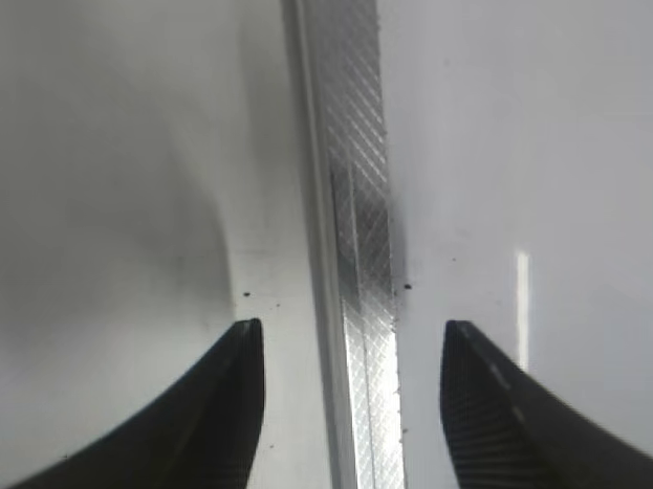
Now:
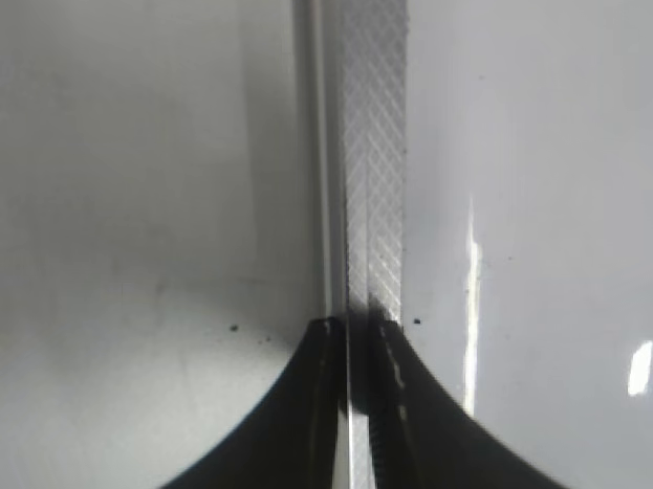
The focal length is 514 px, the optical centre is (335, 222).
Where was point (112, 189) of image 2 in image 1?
[140, 172]
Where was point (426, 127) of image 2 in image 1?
[405, 112]
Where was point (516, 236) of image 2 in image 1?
[497, 209]
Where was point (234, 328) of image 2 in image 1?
[245, 292]
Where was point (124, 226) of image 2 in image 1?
[150, 203]
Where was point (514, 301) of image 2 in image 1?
[500, 269]
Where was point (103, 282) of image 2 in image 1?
[134, 251]
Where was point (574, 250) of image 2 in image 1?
[555, 222]
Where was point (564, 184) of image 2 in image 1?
[539, 161]
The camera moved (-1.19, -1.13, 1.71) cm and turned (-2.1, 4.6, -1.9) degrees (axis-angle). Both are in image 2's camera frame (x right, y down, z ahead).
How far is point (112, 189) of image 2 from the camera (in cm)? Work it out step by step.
Match in image 1: (140, 172)
Lens distortion: small
Corrected for the turn = (140, 172) rotated by (2.1, -4.6, 1.9) degrees = (92, 143)
Parallax in y = 143 - 189 = -46 px
Pixels from centre = 143 - 222 = -79 px
Depth = (focal length × move down - pixels from centre × move ahead) / parallax = (514 × (-1.13) - (-79) × 1.71) / (-46) = (-580.82 - (-135.09)) / (-46) = -445.73 / (-46) = 9.7 cm
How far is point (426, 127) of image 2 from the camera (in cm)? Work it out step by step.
Match in image 1: (405, 112)
Lens distortion: small
Corrected for the turn = (405, 112) rotated by (2.1, -4.6, 1.9) degrees = (368, 95)
Parallax in x = 368 - 426 = -58 px
Pixels from centre = 368 - 335 = 33 px
Depth = (focal length × move right - pixels from centre × move ahead) / parallax = (514 × (-1.19) - 33 × 1.71) / (-58) = (-611.66 - 56.43) / (-58) = -668.09 / (-58) = 11.5 cm
